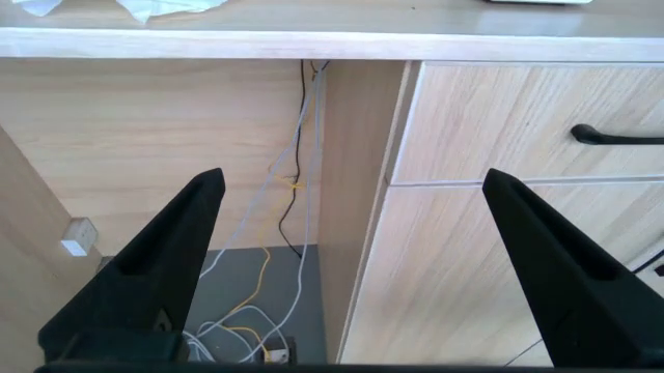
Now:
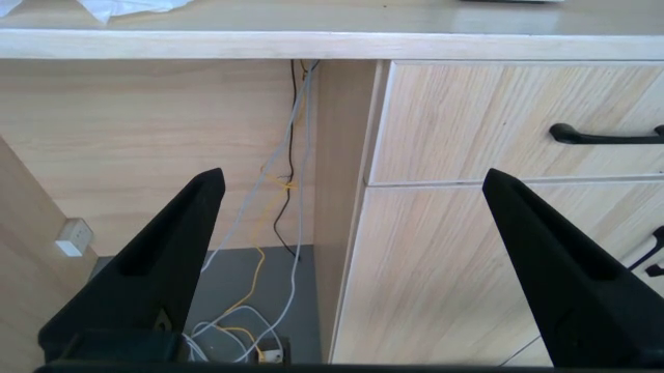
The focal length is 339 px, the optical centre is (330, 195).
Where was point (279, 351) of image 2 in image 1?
[285, 351]
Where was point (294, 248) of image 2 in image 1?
[299, 248]
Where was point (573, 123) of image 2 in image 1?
[594, 124]
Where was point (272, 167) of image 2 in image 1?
[279, 167]
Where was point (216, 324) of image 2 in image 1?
[221, 324]
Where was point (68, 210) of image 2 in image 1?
[74, 210]
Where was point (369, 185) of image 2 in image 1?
[391, 185]
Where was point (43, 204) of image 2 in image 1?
[49, 204]
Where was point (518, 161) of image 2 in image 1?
[537, 161]
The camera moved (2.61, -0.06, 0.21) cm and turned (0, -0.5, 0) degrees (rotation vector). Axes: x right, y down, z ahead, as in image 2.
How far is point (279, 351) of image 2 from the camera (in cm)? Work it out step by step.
Same point in image 1: (285, 351)
Lens distortion: small
Without the rotation = (285, 351) rotated by (0, 0.5, 0) degrees = (288, 351)
Disparity in x = 288 - 279 = 9 px, too small to triangulate
Estimated depth ~ 96.1 cm
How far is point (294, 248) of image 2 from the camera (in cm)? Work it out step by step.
Same point in image 1: (299, 248)
Lens distortion: small
Without the rotation = (299, 248) rotated by (0, 0.5, 0) degrees = (302, 248)
Disparity in x = 302 - 294 = 8 px, too small to triangulate
Estimated depth ~ 115.1 cm
